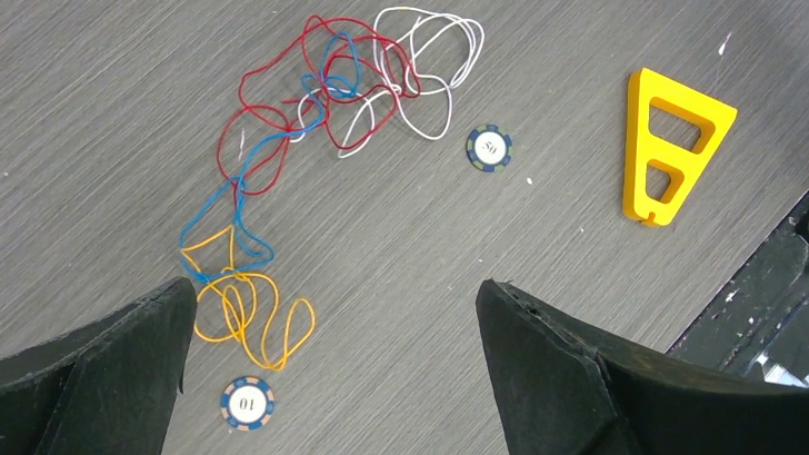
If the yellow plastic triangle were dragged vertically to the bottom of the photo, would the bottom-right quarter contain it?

Yes

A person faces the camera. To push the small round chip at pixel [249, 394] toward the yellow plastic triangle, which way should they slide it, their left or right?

Left

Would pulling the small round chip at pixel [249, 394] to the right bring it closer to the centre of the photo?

Yes

